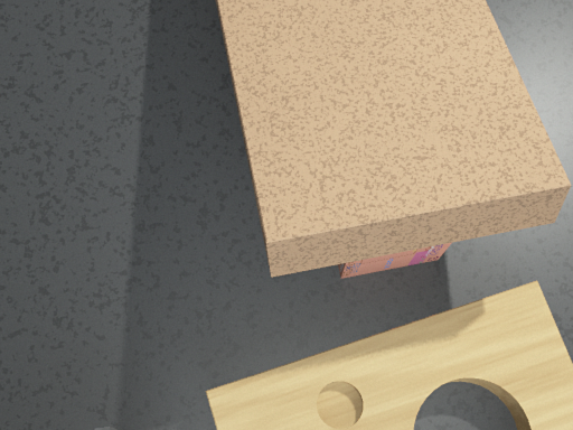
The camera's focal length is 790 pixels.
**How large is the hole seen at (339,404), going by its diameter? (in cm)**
2 centimetres

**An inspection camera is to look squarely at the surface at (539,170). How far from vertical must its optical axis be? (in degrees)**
16 degrees

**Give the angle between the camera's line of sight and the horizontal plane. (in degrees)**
74 degrees

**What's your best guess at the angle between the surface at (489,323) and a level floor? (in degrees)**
0 degrees

